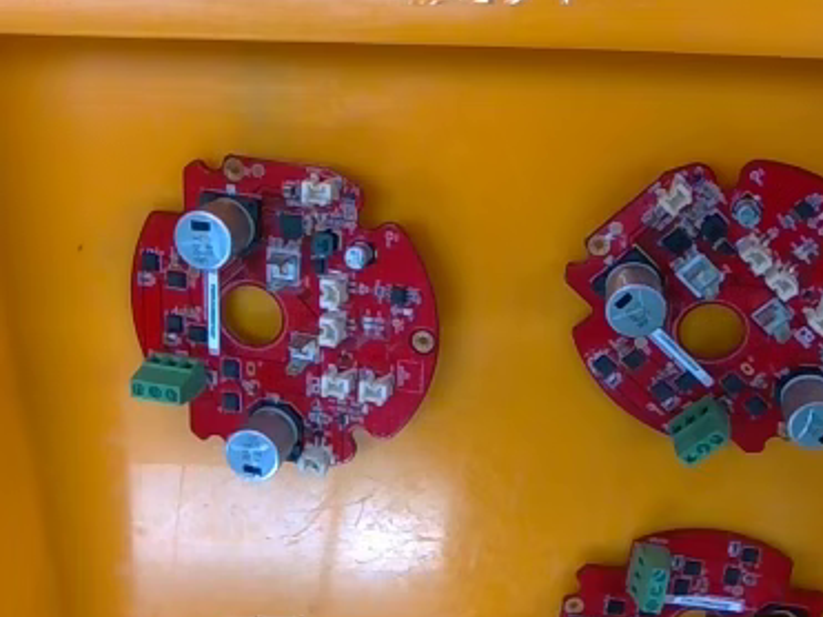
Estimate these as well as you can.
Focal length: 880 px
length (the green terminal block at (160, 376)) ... 20 millimetres
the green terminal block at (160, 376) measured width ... 14 millimetres
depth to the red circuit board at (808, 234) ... 236 millimetres
